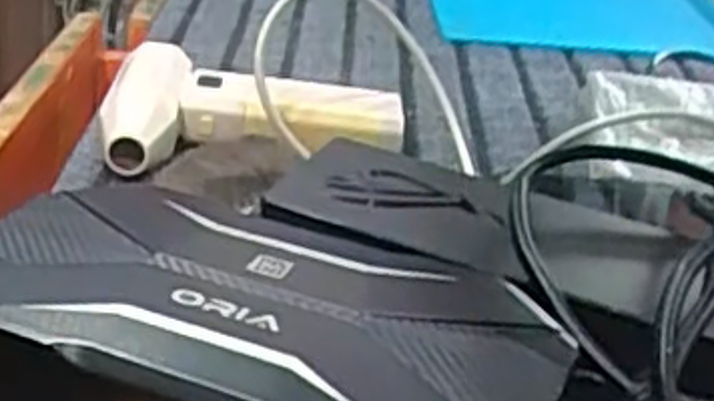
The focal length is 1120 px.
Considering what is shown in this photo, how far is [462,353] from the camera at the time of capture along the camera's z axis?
31.8 cm

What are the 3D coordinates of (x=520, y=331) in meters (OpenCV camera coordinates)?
(0.047, 0.038, 0.331)

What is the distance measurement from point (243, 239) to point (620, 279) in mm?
140

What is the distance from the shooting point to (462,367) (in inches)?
12.27

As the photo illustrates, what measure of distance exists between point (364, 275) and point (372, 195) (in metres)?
0.081

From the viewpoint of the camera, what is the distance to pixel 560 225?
1.409 ft

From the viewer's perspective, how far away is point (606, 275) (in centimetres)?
40.9

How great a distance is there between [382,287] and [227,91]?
0.222 metres

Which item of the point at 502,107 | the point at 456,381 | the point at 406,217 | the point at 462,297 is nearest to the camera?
the point at 456,381

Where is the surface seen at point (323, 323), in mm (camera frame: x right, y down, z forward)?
(-9, 35, 316)

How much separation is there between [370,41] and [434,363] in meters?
0.455

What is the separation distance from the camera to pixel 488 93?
665 millimetres

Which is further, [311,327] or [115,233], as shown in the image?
[115,233]

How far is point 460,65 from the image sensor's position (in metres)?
0.706

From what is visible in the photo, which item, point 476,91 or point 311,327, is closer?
point 311,327

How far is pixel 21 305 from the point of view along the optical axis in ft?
1.008

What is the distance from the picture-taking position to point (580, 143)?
456mm

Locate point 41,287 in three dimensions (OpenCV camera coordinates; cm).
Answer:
(-9.2, 2.5, 31.8)

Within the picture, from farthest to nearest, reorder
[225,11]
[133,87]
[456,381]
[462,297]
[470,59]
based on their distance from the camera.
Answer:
[225,11] > [470,59] > [133,87] > [462,297] > [456,381]

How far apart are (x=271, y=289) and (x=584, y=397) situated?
11.3cm

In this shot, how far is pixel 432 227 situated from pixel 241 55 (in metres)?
0.311

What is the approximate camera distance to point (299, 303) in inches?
12.71

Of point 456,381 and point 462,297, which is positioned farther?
point 462,297
